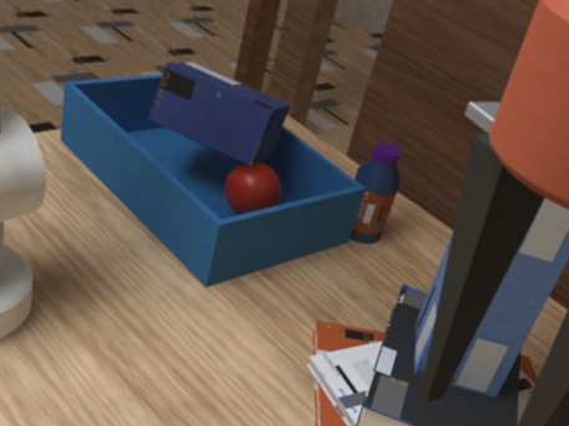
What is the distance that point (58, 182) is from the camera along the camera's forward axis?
845 mm

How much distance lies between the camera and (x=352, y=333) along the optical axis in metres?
0.715

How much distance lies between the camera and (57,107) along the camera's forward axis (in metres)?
2.353

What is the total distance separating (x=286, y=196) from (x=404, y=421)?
0.406 m

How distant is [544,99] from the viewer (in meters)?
0.215

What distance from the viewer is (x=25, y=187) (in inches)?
23.07

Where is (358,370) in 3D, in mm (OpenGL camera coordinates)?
(65, -139, -656)

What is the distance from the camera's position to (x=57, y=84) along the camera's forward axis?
2.476m

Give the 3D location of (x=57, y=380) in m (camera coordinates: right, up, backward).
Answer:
(-0.178, -0.133, -0.610)

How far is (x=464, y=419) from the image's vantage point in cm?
58.8

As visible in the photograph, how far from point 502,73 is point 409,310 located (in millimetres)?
583

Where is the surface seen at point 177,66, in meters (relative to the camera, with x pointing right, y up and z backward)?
(-0.113, 0.157, -0.827)

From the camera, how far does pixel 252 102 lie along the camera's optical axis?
0.809m

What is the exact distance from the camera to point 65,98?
890 mm

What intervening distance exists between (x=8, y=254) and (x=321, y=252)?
12.92 inches
